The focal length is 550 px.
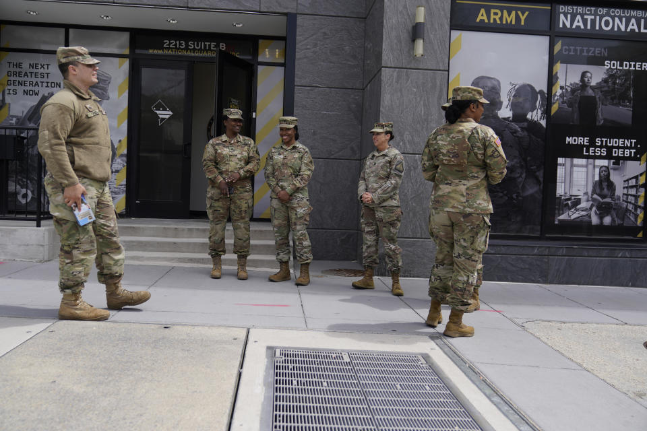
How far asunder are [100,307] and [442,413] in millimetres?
3421

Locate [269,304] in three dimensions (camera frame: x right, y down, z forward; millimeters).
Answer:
(-549, 915, 5676)

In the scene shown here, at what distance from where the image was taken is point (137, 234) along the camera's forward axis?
27.9ft

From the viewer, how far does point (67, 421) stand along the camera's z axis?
277 centimetres

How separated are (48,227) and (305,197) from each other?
368 centimetres

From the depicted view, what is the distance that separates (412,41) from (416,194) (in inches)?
83.0

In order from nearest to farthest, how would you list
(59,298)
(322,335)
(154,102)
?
(322,335) → (59,298) → (154,102)

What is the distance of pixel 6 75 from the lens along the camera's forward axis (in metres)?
9.93

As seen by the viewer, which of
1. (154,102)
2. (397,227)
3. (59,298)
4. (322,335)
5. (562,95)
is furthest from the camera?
(154,102)

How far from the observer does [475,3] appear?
26.1 ft

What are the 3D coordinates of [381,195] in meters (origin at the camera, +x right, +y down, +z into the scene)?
(0.68, -0.23, 6.50)

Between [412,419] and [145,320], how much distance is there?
264cm

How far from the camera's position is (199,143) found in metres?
11.5

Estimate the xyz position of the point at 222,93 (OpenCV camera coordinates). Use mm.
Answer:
(-1602, -1934, 8805)

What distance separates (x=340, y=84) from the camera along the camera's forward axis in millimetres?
8914

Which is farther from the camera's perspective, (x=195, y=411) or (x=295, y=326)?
(x=295, y=326)

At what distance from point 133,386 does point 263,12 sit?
707cm

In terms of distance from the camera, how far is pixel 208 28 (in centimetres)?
989

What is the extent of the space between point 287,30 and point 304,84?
0.89 meters

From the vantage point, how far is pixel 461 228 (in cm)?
471

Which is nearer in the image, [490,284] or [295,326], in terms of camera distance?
[295,326]

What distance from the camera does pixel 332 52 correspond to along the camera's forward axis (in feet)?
29.2

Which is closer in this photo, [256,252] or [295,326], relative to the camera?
[295,326]
